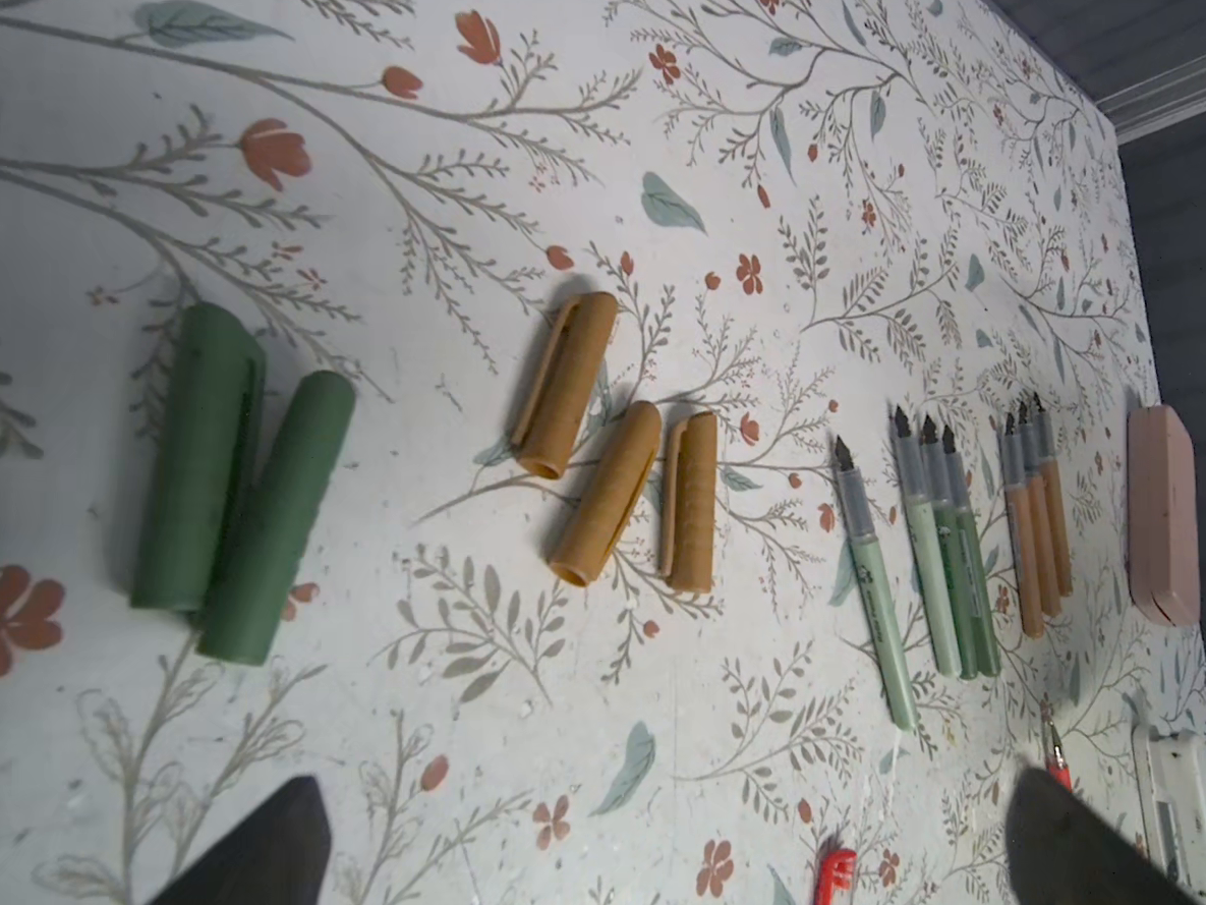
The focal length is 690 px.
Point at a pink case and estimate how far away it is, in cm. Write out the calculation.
Location: (1154, 433)
Endpoints: (1156, 406), (1166, 624)
Span in pixels = sqrt((1166 - 1156)^2 + (624 - 406)^2) = 218 px
Actual span: about 16.6 cm
Depth = focal length * actual span / span in pixels = 690 * 16.6 / 218 = 52.5 cm
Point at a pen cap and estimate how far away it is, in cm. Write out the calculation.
Location: (605, 509)
Endpoints: (567, 580), (656, 409)
Span in pixels = sqrt((656 - 567)^2 + (580 - 409)^2) = 193 px
Actual span: about 5.7 cm
Depth = focal length * actual span / span in pixels = 690 * 5.7 / 193 = 20.4 cm
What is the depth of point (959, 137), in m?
0.434
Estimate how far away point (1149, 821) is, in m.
0.476
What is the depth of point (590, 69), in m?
0.234
